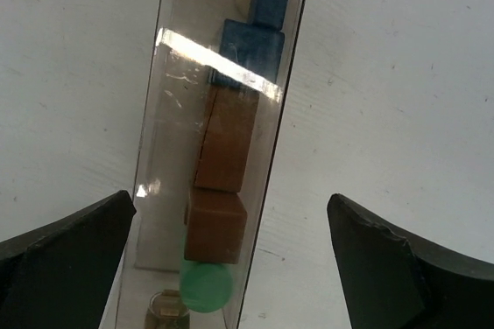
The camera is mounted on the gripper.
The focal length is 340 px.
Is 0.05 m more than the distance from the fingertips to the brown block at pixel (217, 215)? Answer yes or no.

Yes.

